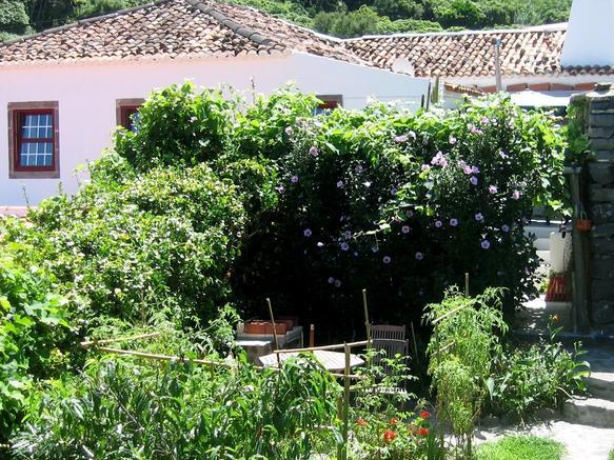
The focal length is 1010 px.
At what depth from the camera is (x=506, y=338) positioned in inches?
421

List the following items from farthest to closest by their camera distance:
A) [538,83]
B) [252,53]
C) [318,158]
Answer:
[538,83], [252,53], [318,158]

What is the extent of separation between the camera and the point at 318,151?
1121cm

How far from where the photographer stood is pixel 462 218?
10.6 meters

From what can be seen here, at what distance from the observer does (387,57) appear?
26.7 m

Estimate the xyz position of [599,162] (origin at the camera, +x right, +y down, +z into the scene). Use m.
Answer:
(3.43, -0.79, 11.70)

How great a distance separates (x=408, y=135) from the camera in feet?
36.5

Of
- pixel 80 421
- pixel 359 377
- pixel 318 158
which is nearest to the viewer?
pixel 80 421

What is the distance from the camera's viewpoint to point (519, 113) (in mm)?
10920

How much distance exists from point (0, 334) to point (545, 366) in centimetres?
609

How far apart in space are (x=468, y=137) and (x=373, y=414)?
406 cm

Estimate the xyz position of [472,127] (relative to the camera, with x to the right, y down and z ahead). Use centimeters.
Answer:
(176, -109, 1072)

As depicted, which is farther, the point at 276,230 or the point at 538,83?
the point at 538,83

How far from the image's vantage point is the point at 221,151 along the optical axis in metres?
11.3

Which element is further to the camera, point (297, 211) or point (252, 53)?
point (252, 53)

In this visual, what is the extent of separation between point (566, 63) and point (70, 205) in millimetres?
20430

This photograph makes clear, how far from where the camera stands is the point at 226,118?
1154 cm

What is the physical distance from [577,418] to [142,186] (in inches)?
185

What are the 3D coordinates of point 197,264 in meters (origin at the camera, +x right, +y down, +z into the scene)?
(-0.94, 0.30, 8.67)

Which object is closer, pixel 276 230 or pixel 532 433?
pixel 532 433

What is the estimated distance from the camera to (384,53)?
27.7 metres

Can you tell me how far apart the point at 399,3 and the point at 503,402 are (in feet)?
133

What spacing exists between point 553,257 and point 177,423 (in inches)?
425
